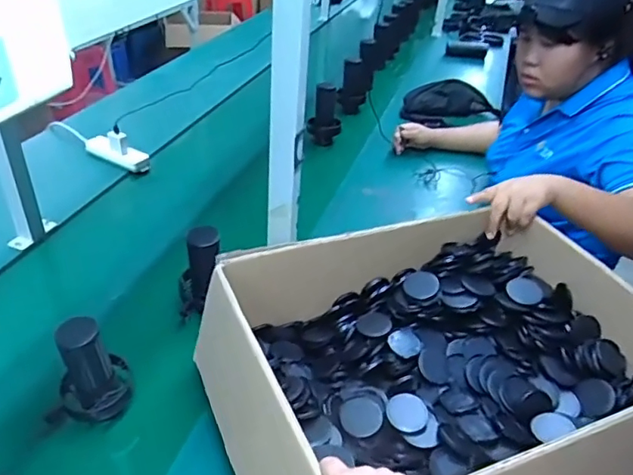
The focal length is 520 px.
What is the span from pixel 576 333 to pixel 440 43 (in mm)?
1885

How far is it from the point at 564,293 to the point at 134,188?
970 mm

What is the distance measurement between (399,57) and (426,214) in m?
1.15

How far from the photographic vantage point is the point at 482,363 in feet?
2.45

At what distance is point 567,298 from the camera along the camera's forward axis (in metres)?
0.78

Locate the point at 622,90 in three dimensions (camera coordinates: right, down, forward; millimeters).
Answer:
(564, -272, 1011)

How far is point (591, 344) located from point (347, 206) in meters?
0.60

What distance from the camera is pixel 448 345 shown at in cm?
79.1

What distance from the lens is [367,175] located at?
4.421ft

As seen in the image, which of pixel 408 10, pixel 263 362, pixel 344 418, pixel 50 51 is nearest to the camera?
pixel 50 51

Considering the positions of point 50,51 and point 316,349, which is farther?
point 316,349

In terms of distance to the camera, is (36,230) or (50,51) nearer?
(50,51)

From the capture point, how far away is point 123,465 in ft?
2.54

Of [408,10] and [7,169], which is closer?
[7,169]

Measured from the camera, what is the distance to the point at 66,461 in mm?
732

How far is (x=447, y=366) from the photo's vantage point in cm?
75.3

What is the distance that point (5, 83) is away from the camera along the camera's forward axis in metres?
0.26

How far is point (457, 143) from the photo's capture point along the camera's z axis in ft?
4.55

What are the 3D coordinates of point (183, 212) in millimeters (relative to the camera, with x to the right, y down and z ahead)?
(-325, -60, 1263)

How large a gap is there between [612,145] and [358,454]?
2.422 feet

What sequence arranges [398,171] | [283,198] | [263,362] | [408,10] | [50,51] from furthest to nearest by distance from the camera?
1. [408,10]
2. [398,171]
3. [283,198]
4. [263,362]
5. [50,51]

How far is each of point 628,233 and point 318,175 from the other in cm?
70.7

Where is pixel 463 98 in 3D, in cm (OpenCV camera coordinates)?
(46.7, -44.1, 170.1)
